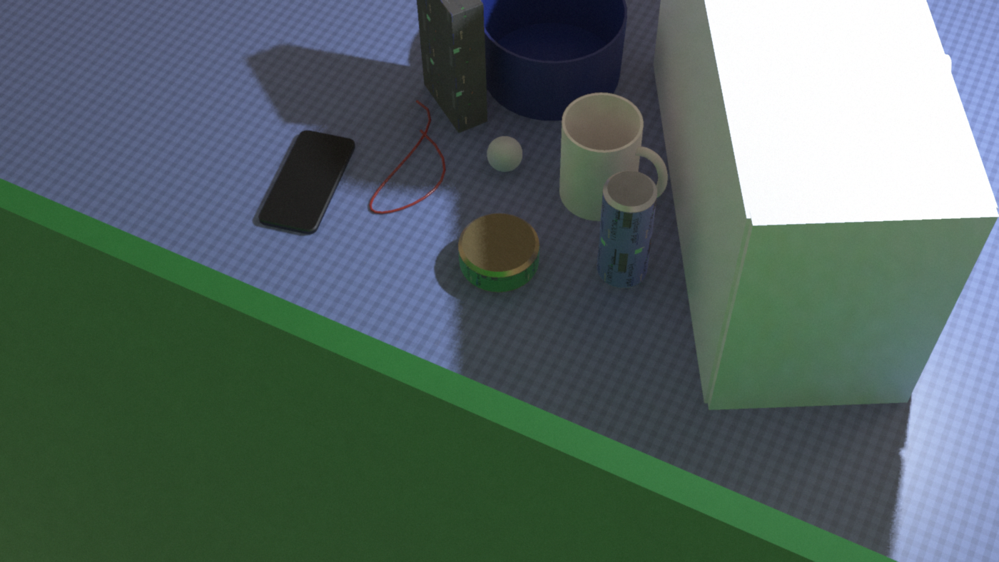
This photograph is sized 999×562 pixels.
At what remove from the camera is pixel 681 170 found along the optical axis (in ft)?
4.329

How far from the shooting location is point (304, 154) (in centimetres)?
141.8

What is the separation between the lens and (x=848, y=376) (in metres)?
1.181

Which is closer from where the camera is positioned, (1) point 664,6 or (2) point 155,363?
(2) point 155,363

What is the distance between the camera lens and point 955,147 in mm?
1033

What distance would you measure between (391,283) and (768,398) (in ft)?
1.333

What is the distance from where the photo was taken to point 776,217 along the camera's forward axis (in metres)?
0.993

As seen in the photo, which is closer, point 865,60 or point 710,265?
point 865,60

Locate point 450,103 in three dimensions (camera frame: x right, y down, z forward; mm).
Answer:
(-56, -202, 1425)

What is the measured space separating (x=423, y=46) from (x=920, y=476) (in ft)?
2.328

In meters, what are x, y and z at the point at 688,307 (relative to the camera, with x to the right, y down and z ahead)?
(0.196, 0.027, 1.296)

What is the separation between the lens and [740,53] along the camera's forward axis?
3.617 feet

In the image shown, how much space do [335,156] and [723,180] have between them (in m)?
0.508

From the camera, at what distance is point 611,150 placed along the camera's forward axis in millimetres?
1275

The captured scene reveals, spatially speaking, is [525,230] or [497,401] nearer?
[497,401]

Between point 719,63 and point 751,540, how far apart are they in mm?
527

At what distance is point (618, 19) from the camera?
57.62 inches
